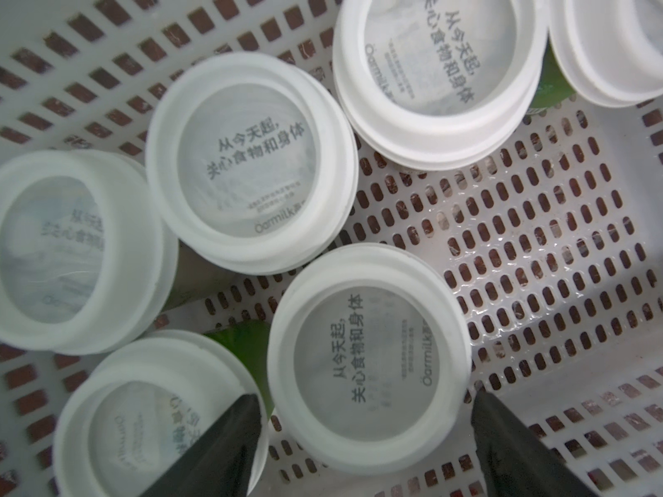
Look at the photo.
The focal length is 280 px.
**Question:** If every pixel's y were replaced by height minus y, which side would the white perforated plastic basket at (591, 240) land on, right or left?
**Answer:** Right.

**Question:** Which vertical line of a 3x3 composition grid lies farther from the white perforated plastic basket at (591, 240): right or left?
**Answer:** Left.

